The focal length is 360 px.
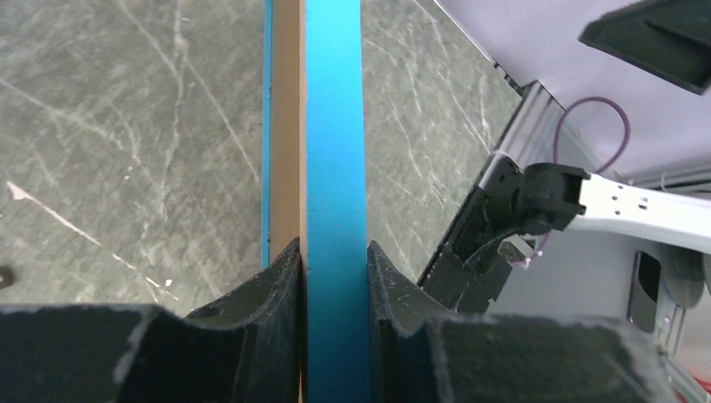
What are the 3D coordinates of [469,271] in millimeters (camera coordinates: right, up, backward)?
(174, -102, -544)

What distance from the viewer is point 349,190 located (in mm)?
121

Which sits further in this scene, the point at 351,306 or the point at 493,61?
the point at 493,61

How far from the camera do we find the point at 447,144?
0.57 m

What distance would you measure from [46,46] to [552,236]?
75.2 centimetres

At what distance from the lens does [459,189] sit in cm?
56.6

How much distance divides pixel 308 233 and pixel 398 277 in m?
0.03

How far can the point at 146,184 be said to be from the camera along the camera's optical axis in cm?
39.2

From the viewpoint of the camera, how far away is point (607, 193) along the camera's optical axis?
1.446 ft

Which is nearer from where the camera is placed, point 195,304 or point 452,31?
point 195,304

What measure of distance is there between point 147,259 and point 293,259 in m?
0.33

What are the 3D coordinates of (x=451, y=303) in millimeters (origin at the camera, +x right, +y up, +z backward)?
(141, -144, -524)

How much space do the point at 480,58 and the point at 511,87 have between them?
0.08 m

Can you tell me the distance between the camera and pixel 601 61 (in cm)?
59.7

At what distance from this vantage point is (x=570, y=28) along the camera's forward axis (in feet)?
1.89

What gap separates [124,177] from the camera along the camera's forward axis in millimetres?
385

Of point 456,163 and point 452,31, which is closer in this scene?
point 456,163
